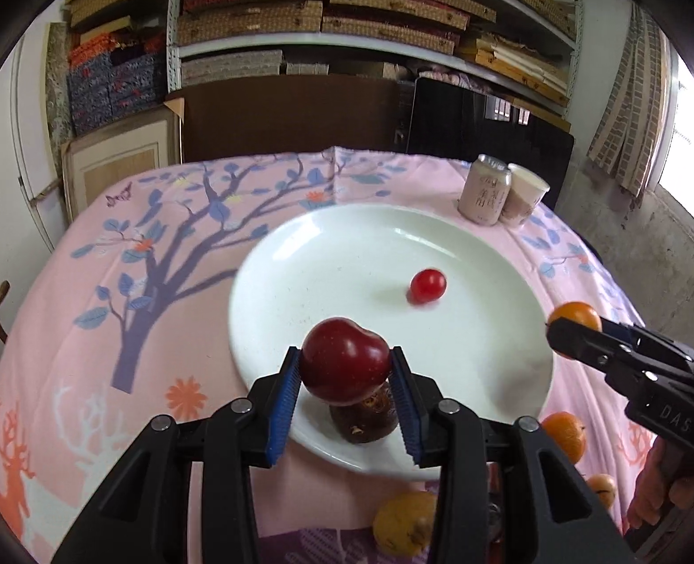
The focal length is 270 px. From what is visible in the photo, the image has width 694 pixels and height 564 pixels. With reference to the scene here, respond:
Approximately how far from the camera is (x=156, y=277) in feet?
0.73

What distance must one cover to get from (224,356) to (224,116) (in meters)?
0.98

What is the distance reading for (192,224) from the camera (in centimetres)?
27.9

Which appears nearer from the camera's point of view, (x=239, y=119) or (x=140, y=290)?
(x=140, y=290)

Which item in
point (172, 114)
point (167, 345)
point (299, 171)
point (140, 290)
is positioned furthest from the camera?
point (172, 114)

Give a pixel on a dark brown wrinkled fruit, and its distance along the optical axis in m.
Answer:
[365,416], 0.132 m

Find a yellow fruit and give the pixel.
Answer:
[403, 523]

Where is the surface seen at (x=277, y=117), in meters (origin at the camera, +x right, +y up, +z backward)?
(-0.253, 0.604, -0.850)

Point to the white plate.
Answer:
(347, 243)

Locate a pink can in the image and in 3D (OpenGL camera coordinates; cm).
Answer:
[484,190], at (18.7, 12.5, -32.3)

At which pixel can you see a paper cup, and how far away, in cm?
(523, 192), 31.9 cm

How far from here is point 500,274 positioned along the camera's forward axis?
243 mm

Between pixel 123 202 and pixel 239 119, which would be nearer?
pixel 123 202

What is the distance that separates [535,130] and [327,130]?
3.128 ft

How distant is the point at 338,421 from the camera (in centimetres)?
13.3

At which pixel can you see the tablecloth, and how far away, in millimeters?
(125,306), 193 millimeters

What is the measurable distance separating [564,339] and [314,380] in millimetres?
131

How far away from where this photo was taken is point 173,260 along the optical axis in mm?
239

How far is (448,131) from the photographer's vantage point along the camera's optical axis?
0.90 meters

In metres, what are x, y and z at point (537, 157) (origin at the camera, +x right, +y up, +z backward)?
(0.927, 0.612, -0.994)

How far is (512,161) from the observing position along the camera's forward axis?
3.295 feet

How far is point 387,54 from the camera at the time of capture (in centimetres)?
83.9

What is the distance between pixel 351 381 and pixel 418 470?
0.06 meters
